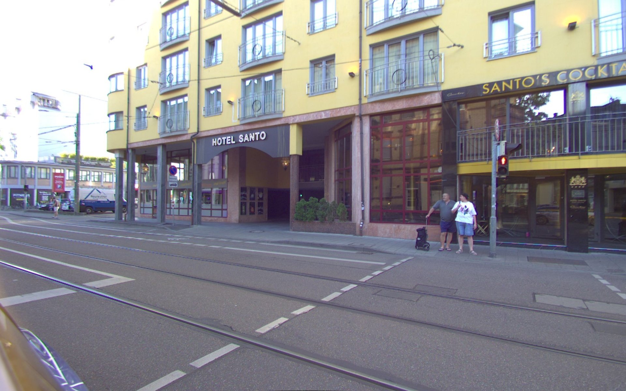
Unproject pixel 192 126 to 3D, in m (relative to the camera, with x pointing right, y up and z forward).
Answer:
(-6.67, 3.83, 18.83)

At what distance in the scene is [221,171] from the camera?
21754 millimetres

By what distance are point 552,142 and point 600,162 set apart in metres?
1.21

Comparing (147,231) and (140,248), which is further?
(147,231)

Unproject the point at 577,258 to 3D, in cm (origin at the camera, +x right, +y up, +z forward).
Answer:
(715, -166, 862)

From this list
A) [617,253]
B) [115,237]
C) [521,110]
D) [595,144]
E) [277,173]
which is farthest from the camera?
[277,173]

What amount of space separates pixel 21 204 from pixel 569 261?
57.6 metres

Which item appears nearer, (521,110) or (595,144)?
(595,144)

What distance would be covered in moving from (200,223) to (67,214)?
21372mm

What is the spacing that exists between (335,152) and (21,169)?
5060 cm

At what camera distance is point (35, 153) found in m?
51.3

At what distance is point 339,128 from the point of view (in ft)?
51.3

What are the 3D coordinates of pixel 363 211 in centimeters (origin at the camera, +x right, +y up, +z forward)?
(221, -69, 1311)

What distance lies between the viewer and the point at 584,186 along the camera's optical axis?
945 cm

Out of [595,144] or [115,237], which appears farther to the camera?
[115,237]

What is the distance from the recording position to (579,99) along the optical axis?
9.47m

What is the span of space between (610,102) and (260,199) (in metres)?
18.1

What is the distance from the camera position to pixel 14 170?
4526cm

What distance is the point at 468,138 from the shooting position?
11563mm

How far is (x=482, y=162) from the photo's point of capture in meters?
10.6

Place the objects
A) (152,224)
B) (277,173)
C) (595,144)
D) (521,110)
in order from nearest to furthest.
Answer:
(595,144) → (521,110) → (152,224) → (277,173)

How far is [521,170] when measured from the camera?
10472mm

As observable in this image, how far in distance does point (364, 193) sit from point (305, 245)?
132 inches
